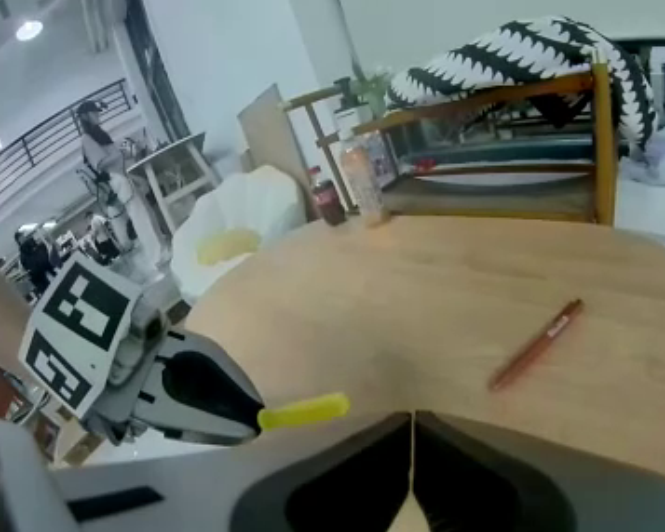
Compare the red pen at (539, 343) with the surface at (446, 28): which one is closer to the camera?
The red pen at (539, 343) is closer.
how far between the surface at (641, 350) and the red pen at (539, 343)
Roughly 102 millimeters in a straight line.
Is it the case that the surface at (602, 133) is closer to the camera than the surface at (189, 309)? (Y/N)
Y
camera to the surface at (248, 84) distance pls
Estimated at 1512 millimeters.
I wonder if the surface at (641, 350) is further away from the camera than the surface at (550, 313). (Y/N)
N
